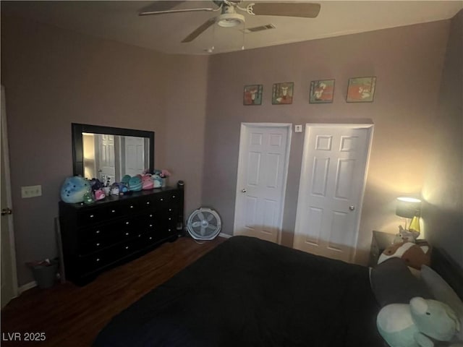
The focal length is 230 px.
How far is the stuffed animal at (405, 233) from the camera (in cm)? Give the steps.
Endpoints: (396, 235), (419, 235)
True size: about 21.7 cm
Size in pixels = 419 - 396 = 23 px
Depth = focal length * true size / size in pixels = 230 * 21.7 / 23 = 217.0 cm
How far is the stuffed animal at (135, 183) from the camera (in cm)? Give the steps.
Endpoints: (135, 175), (135, 191)
True size: about 22.1 cm
Size in pixels = 191 - 175 = 16 px
Depth = focal length * true size / size in pixels = 230 * 22.1 / 16 = 317.7 cm
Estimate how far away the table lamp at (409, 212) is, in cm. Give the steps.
Endpoints: (408, 196), (408, 229)
True size: about 34.1 cm
Size in pixels = 229 - 196 = 33 px
Depth = focal length * true size / size in pixels = 230 * 34.1 / 33 = 237.7 cm
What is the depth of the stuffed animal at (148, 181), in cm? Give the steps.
Endpoints: (147, 173), (147, 189)
True size: about 23.7 cm
Size in pixels = 189 - 173 = 16 px
Depth = focal length * true size / size in pixels = 230 * 23.7 / 16 = 340.7 cm
